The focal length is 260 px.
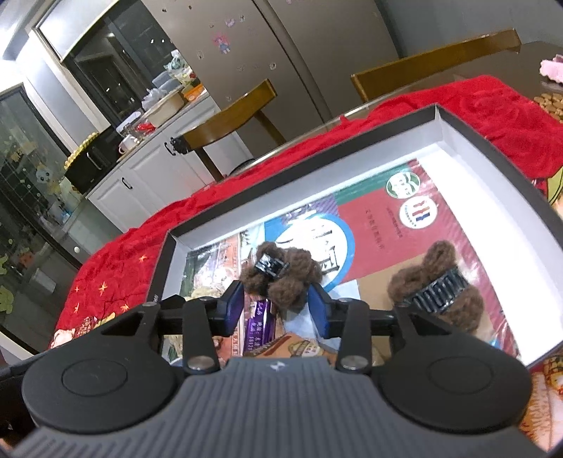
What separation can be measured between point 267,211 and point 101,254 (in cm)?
44.8

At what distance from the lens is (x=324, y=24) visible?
925 millimetres

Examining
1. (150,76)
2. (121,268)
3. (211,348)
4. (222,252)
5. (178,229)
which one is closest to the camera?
(211,348)

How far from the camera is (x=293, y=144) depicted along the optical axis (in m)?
0.399

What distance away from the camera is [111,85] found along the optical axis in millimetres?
1661

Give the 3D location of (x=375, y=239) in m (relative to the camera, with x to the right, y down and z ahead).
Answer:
(0.072, 0.011, 0.186)

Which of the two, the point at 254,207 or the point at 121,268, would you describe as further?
the point at 121,268

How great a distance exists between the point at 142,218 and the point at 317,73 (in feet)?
5.473

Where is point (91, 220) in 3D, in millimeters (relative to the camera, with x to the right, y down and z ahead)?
(-1656, -29, 1899)

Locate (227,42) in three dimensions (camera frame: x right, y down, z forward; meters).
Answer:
(-0.228, -0.803, 0.946)

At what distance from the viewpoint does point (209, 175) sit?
1773 millimetres

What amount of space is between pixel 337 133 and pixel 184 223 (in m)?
0.219

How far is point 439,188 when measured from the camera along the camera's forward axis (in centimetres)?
18.0

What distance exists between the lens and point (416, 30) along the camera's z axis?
828 mm

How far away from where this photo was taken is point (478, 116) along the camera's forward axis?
205 mm

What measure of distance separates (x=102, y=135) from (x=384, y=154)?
208.5 cm

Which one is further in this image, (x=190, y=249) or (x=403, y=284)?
(x=190, y=249)

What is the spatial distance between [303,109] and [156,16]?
33.74 inches

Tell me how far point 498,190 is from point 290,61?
1152 mm

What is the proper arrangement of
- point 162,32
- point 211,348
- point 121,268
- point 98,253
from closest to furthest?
point 211,348 < point 121,268 < point 98,253 < point 162,32

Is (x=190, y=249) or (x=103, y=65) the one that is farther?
(x=103, y=65)

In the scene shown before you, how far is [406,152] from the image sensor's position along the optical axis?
0.219m

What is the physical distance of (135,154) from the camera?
62.07 inches
